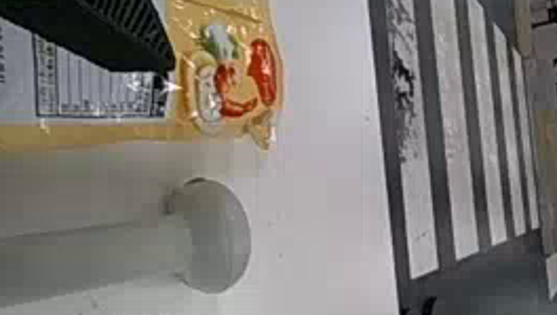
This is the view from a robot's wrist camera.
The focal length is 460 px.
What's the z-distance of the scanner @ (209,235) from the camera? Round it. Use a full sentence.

Relative to the camera, the scanner @ (209,235) sits at a depth of 0.3 meters.

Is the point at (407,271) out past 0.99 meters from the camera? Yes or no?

yes

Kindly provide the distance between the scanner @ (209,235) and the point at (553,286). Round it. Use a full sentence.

As the crow flies, the scanner @ (209,235) to the point at (553,286) is 7.1 meters.

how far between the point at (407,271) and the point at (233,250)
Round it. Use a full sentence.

A string stretched from the point at (407,271) to the point at (233,250) would measure 2.2 meters.

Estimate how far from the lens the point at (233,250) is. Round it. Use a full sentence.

Relative to the camera, the point at (233,250) sits at a depth of 0.3 meters.

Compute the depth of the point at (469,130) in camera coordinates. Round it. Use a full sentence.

The depth at the point at (469,130) is 3.4 meters.

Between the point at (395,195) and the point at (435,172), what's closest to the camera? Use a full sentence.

Comparing the point at (395,195) and the point at (435,172), the smaller distance from the camera belongs to the point at (395,195).

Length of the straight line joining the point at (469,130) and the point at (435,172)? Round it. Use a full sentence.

The 3D distance between the point at (469,130) and the point at (435,172) comes to 0.9 meters.

